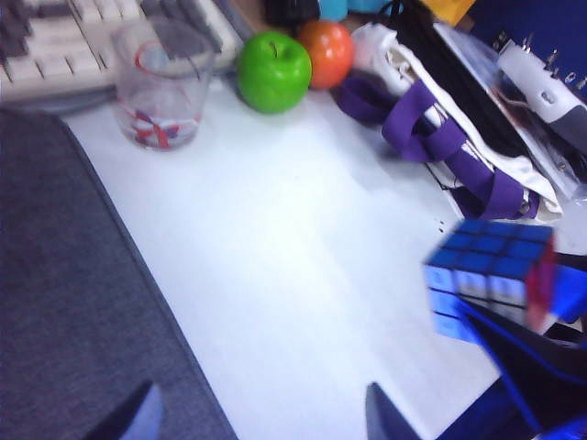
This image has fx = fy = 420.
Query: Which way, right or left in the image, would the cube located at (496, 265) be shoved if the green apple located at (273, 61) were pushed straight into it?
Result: right
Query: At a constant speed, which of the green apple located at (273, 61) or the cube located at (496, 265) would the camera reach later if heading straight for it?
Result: the green apple
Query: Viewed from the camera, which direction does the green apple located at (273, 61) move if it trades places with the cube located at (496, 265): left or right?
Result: right
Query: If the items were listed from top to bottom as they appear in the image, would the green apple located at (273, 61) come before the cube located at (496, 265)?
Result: yes
